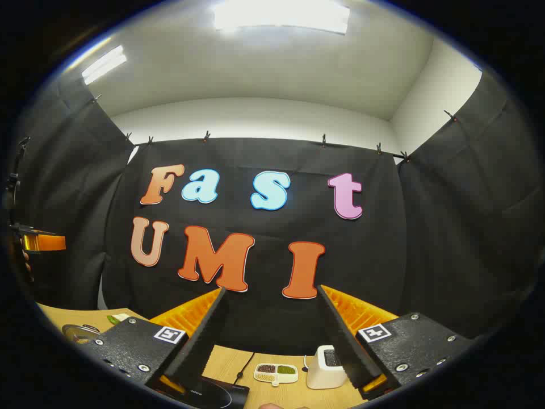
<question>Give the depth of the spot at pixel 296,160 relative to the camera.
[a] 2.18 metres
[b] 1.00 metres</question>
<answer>b</answer>
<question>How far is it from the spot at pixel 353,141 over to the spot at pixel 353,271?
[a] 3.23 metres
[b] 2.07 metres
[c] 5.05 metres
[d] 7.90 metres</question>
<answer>b</answer>
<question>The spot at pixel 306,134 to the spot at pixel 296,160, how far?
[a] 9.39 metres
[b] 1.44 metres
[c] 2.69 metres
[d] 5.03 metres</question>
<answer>b</answer>
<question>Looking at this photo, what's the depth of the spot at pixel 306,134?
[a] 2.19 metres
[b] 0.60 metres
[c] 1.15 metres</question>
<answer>a</answer>
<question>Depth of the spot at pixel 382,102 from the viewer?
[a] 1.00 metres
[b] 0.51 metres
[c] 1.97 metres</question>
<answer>c</answer>
